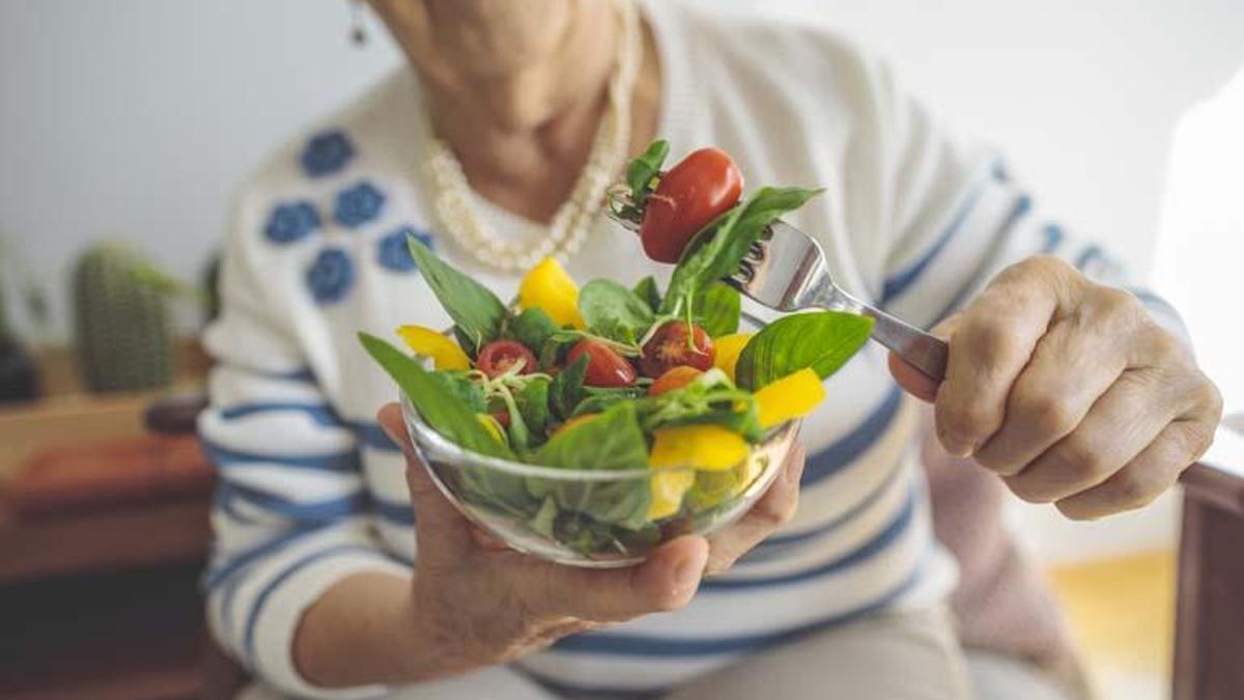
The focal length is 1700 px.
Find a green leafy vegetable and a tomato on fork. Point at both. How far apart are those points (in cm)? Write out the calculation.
Green leafy vegetable: at (729, 242), depth ≈ 56.0 cm
Tomato on fork: at (688, 202), depth ≈ 56.5 cm
Offset in the image plane ≈ 1.9 cm
Depth offset = 56.5 - 56.0 = 0.5 cm
Straight-line distance = √(offset in the image plane² + depth offset²) = √(1.9² + 0.5²) = 2.0 cm
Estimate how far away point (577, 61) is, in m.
0.791
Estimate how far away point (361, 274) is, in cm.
81.3
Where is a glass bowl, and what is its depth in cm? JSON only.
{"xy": [591, 495], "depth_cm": 49.4}
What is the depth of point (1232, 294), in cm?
70.1
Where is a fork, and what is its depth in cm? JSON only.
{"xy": [813, 288], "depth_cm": 57.0}
